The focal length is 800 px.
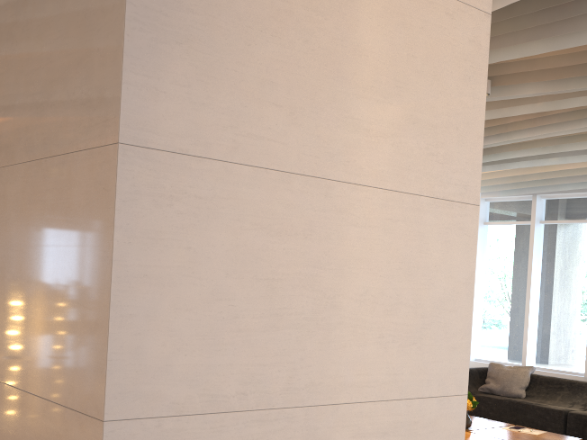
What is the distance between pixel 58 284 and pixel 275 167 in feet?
2.05

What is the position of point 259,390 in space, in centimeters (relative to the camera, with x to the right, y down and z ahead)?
(-9, 44, 206)

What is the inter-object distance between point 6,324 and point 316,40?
1.19 m

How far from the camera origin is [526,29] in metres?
6.34

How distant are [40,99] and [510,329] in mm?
14105

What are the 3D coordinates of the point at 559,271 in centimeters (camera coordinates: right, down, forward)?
(495, 94, 1449)

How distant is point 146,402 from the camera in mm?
1872

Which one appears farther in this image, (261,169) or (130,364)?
(261,169)

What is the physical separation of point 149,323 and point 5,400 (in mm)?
704

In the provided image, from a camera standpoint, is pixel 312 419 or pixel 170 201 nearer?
pixel 170 201

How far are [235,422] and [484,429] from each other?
6.18 metres

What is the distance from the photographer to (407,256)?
2.39 m

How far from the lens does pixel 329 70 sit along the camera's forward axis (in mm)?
2228

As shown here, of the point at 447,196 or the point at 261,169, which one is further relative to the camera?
the point at 447,196

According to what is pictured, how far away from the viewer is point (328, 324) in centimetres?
220

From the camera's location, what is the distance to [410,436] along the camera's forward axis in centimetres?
239

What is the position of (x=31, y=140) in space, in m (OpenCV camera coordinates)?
(-0.71, -0.21, 2.30)

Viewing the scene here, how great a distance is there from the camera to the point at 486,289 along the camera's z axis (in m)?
15.8

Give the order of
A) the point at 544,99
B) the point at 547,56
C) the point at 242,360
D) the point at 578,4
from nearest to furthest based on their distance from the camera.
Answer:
the point at 242,360 → the point at 578,4 → the point at 547,56 → the point at 544,99

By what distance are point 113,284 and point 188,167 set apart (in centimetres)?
33

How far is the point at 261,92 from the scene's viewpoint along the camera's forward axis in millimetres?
2091

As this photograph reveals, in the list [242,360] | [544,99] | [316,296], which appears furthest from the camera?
[544,99]

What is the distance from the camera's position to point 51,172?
216 centimetres
